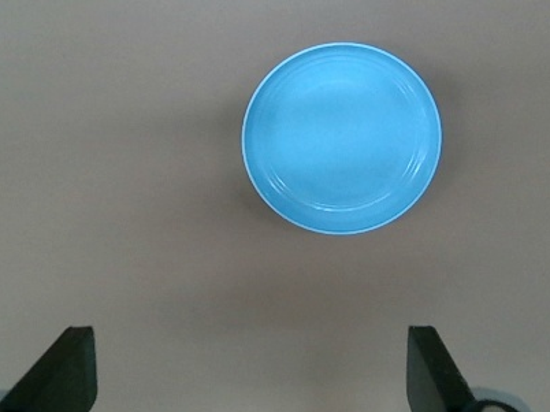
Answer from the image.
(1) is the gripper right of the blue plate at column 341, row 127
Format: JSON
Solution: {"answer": false}
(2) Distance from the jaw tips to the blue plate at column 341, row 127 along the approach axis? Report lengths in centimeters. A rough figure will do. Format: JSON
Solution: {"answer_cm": 38}
